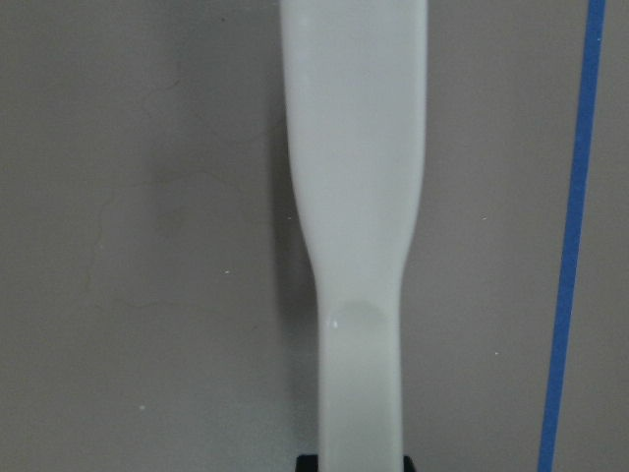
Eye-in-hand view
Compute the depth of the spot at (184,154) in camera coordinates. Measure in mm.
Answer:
253 millimetres
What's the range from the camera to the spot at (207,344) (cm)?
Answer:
27 centimetres
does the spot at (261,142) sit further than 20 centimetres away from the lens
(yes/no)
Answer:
Yes
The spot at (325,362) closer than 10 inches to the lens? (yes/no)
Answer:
Yes
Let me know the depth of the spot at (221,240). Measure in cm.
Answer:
26 centimetres
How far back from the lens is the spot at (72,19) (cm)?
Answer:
24 centimetres
